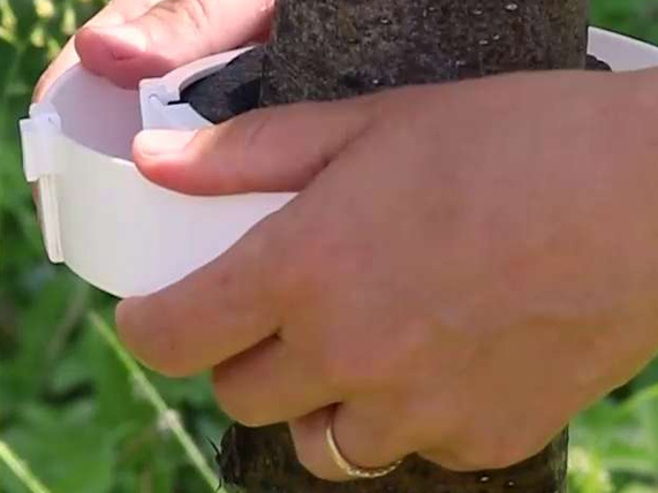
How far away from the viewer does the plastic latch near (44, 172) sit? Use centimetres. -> roughly 79.4 cm
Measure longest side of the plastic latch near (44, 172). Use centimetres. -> roughly 3.9 cm
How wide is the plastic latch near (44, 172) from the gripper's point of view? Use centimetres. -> roughly 0.9 cm
